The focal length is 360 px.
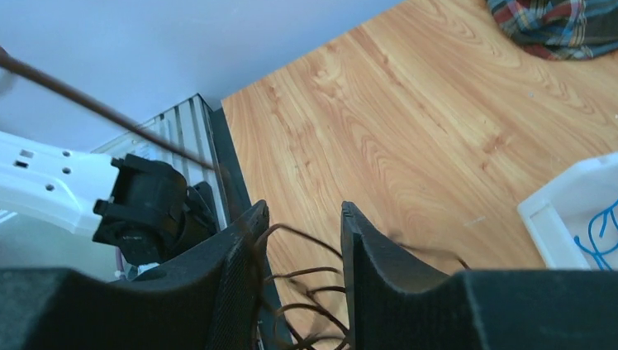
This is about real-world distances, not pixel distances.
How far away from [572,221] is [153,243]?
378 mm

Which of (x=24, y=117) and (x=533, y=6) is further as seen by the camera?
(x=24, y=117)

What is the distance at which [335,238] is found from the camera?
1.277 feet

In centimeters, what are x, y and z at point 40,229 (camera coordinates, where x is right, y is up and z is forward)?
(-43.0, -8.7, 58.0)

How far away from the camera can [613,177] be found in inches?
10.32

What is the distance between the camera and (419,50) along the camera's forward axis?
502 mm

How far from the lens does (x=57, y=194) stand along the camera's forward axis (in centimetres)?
29.3

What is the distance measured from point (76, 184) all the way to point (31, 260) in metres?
0.348

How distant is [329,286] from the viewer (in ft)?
1.186

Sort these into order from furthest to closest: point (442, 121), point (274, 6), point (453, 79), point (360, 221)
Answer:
point (274, 6) → point (453, 79) → point (442, 121) → point (360, 221)

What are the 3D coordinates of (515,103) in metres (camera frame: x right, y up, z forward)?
(0.240, 0.083, 0.400)

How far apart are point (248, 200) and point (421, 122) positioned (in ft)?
0.797

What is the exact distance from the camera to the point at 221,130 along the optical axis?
1.900 ft

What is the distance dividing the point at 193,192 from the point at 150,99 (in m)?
0.240

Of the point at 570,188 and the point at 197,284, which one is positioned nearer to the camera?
the point at 197,284

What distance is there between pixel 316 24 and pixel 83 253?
20.11 inches

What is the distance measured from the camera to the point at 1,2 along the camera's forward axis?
1.504ft

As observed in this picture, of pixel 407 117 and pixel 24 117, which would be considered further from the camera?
pixel 24 117

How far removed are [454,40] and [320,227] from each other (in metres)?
0.326

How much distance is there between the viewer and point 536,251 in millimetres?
311

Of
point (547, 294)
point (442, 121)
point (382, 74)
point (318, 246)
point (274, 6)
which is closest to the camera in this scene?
point (547, 294)

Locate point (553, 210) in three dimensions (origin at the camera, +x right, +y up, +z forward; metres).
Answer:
(0.199, -0.029, 0.282)

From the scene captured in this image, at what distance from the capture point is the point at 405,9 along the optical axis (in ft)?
1.851
